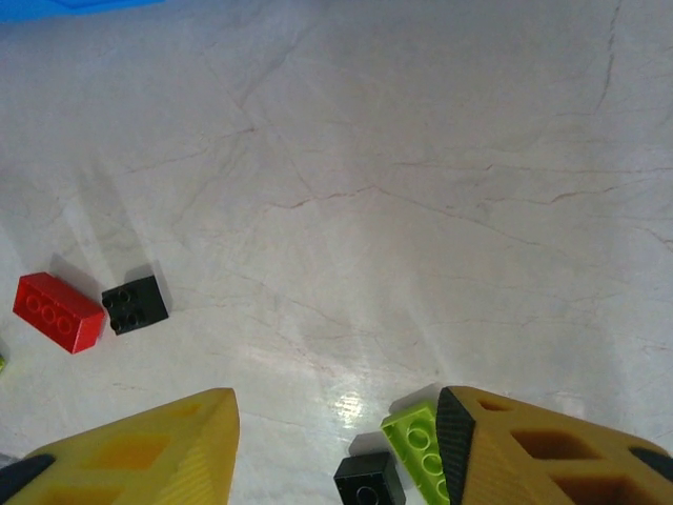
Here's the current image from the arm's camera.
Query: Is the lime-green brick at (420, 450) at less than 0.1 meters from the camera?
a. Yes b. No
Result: b. No
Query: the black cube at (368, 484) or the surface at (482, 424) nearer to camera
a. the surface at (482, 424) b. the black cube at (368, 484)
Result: a. the surface at (482, 424)
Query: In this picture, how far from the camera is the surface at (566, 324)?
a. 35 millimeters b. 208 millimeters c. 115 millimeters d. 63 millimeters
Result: b. 208 millimeters
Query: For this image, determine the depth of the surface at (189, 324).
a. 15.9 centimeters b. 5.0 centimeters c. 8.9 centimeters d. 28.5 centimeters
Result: d. 28.5 centimeters
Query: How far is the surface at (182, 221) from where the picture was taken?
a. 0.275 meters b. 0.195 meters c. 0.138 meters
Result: a. 0.275 meters
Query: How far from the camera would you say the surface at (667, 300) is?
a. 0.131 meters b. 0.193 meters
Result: b. 0.193 meters
